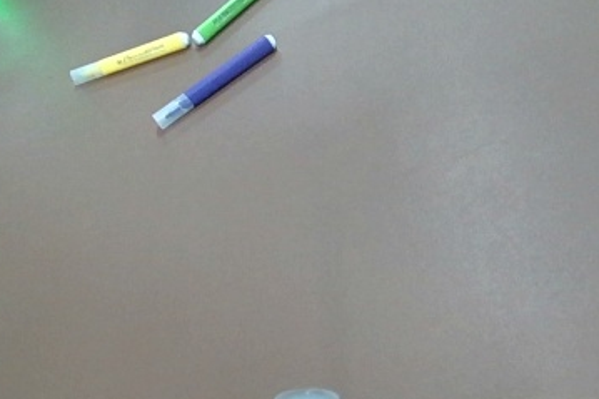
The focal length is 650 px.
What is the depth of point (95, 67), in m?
0.67
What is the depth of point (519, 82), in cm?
47.8
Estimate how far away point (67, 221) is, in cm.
53.6
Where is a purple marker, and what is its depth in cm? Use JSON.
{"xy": [261, 49], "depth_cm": 59.0}
